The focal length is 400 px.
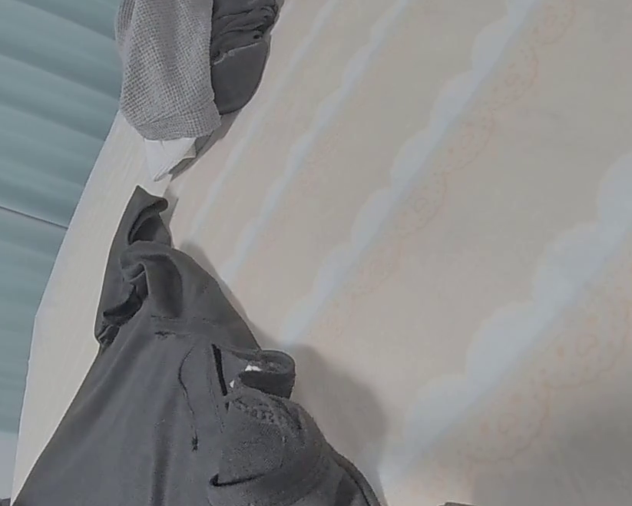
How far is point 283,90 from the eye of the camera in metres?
0.27

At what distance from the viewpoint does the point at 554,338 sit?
0.324 feet

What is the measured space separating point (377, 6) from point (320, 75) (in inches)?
2.06

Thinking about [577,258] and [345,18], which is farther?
[345,18]

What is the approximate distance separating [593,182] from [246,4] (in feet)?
1.06

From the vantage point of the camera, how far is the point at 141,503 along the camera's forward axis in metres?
0.21

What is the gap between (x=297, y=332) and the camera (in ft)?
0.58

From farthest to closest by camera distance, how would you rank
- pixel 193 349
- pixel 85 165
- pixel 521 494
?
pixel 85 165 > pixel 193 349 > pixel 521 494

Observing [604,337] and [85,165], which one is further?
[85,165]

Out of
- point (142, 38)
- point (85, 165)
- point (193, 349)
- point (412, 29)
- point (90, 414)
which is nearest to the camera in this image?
point (412, 29)

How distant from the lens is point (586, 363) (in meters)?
0.09

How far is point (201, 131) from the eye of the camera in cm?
30.5

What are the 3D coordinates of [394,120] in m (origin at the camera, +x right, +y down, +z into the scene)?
(0.035, -0.059, 0.176)

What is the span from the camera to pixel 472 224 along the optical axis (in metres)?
0.13

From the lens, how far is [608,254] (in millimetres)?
96

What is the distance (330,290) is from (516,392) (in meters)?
0.09

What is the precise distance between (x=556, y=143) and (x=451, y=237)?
45mm

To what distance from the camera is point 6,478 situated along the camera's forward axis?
1716mm

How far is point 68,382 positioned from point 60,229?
128.3 cm

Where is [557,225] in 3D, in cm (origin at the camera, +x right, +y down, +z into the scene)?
(7.0, -1.0, 11.0)

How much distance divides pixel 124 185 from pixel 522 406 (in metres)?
0.63

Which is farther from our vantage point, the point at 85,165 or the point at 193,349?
the point at 85,165

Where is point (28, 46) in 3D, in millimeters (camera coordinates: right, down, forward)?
(-961, -774, 1113)
